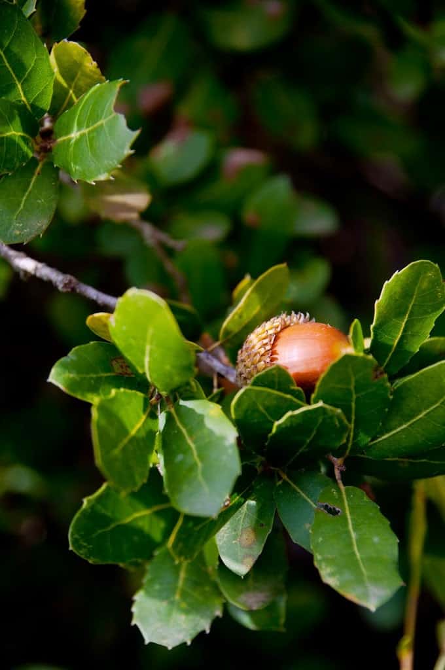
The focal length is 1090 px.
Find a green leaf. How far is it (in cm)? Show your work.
Location: (355, 548)
Edges: (332, 483), (377, 607)
Span in the image = √((377 − 332)² + (607 − 483)²) = 132 px
Actual span ≈ 2.6 cm
Depth = focal length × actual span / span in the image = 1090 × 2.6 / 132 = 21.5 cm
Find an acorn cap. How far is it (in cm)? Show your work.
Location: (263, 345)
Edges: (237, 381), (293, 311)
Span in the image = √((293 − 237)² + (381 − 311)²) = 90 px
Actual span ≈ 2.1 cm
Depth = focal length × actual span / span in the image = 1090 × 2.1 / 90 = 25.4 cm
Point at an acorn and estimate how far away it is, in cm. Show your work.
Location: (291, 349)
Edges: (238, 356), (348, 341)
Span in the image = √((348 − 238)² + (356 − 341)²) = 111 px
Actual span ≈ 2.5 cm
Depth = focal length × actual span / span in the image = 1090 × 2.5 / 111 = 24.5 cm
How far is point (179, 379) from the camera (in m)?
0.220
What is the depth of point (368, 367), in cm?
21.7
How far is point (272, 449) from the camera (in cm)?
22.7
